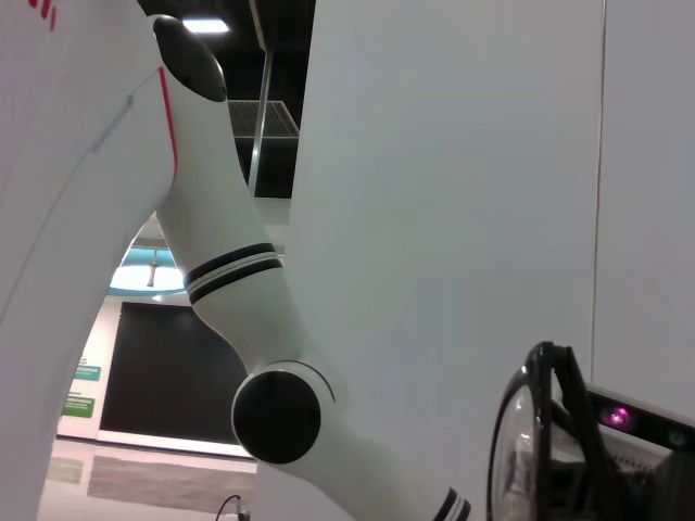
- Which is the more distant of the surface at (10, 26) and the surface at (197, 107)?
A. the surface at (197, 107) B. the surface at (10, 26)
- A. the surface at (197, 107)
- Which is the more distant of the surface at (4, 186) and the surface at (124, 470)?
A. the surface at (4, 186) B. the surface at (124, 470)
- B. the surface at (124, 470)
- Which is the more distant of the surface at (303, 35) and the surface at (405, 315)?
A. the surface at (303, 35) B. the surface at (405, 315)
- A. the surface at (303, 35)
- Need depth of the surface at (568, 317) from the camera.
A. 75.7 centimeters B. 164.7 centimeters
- A. 75.7 centimeters
